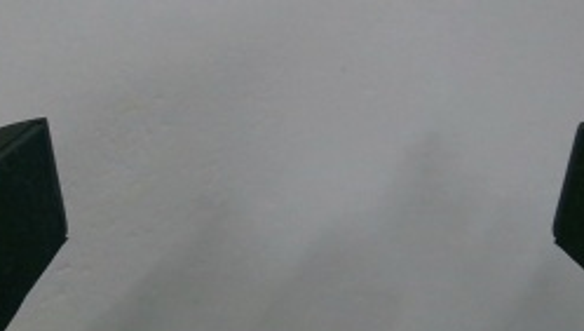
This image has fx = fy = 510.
depth check: the surface at 92,282 vs the surface at 50,210, which is farther
Answer:
The surface at 92,282 is further.
please estimate depth for the surface at 467,327
Answer:
Approximately 12.4cm.
What's the z-distance of the surface at 235,228 from the camera?
Answer:
Looks like 13.4cm.
How far are the surface at 467,327 and the surface at 188,233 from each other?
Answer:
~7.3cm
Give an estimate of the distance between the surface at 92,282 and the surface at 235,228.
Answer:
~3.8cm
Depth to the surface at 8,111, please.
Answer:
Estimated at 15.0cm.
The surface at 188,233 is how far from the camera?
Answer:
Approximately 13.3cm.
What's the distance to the surface at 62,153 from the camera position?
Answer:
Roughly 14.4cm.
